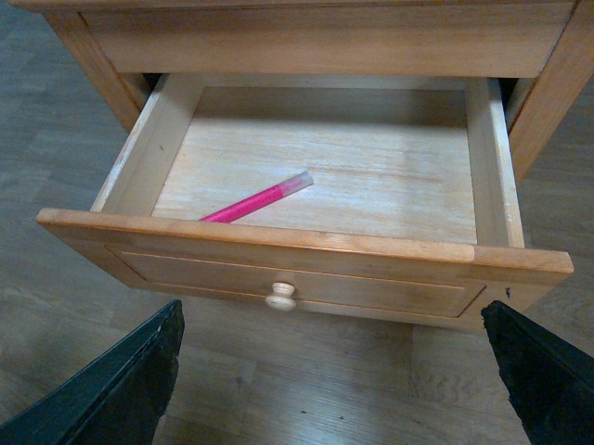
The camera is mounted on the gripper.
In terms of distance to the camera, between the open drawer at <306, 255> and point <570, 333> the larger belongs to point <570, 333>.
Point <19, 78> has a depth from the camera of 1.07 meters.
The estimated depth of the pink marker at <257, 200> from the camera is 0.38 meters.
Along the camera's viewing axis, point <371, 128> is 0.42 meters out.
From the viewpoint of this photo, point <10, 264> is 0.75 meters away.
Point <112, 244> sits 0.29 meters from the camera.
